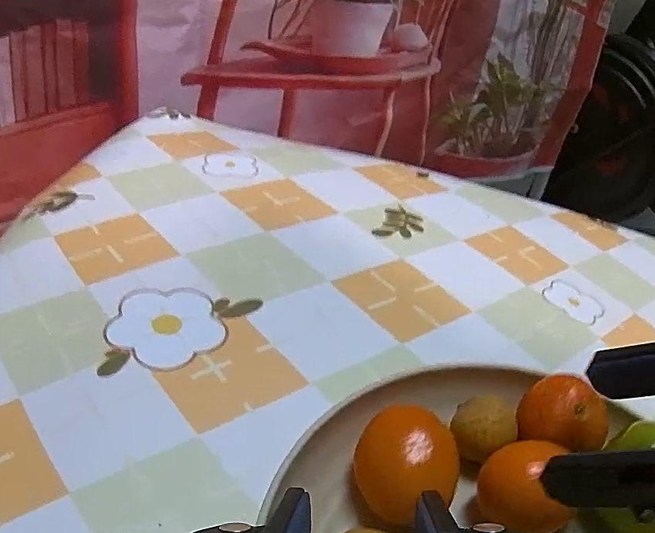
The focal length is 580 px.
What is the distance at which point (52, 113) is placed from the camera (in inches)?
22.98

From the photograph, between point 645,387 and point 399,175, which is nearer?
point 645,387

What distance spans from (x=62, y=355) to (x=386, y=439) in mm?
148

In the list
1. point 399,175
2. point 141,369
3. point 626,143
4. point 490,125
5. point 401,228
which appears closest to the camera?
point 141,369

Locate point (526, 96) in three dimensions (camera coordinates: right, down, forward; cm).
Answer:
(40.2, -36.3, 112.3)

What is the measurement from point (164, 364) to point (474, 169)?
1022 millimetres

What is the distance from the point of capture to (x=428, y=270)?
13.21 inches

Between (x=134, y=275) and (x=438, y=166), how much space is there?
88.1cm

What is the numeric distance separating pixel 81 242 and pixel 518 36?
953mm

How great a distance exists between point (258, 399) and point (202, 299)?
0.070 meters

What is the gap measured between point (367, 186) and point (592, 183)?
1158mm

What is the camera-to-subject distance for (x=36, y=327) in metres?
0.248

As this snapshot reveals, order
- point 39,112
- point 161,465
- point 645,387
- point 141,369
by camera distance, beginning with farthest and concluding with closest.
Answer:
1. point 39,112
2. point 141,369
3. point 161,465
4. point 645,387

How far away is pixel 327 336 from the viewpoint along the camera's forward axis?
0.896ft

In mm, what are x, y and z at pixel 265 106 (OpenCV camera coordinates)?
(-87, -223, 785)

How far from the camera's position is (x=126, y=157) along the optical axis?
0.401 meters

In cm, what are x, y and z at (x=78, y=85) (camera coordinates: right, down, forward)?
(-27.6, -21.0, 58.8)

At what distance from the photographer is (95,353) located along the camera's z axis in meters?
0.240

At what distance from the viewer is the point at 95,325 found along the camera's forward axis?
10.03 inches

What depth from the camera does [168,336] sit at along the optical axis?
0.841 feet

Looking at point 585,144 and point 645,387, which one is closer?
point 645,387

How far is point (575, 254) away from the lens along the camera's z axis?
1.284ft
